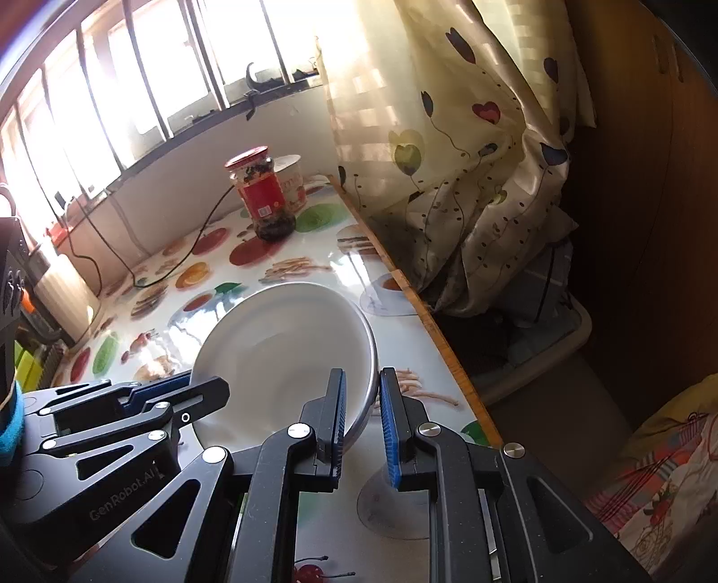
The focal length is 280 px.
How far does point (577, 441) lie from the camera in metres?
0.544

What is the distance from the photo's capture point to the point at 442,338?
0.212 m

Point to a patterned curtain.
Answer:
(449,157)

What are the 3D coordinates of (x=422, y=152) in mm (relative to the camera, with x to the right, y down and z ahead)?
(93, -221, 350)

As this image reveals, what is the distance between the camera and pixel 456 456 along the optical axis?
0.065 m

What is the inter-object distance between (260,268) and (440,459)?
1.089 ft

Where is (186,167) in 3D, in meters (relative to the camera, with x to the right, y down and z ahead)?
(-0.369, -0.294, 0.453)

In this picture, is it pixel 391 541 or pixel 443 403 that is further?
pixel 443 403

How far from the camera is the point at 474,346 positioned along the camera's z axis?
0.518 metres

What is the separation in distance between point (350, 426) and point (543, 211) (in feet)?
1.323

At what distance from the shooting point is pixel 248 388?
157 mm

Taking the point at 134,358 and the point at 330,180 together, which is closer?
the point at 134,358

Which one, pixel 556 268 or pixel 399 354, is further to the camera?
pixel 556 268

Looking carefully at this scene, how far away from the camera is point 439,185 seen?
393 mm

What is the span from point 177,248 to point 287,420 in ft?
1.759

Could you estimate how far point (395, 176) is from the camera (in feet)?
1.330

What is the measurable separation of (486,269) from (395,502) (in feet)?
1.213

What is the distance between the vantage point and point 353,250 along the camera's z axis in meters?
0.318

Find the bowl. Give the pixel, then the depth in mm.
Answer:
(278, 345), 165 mm
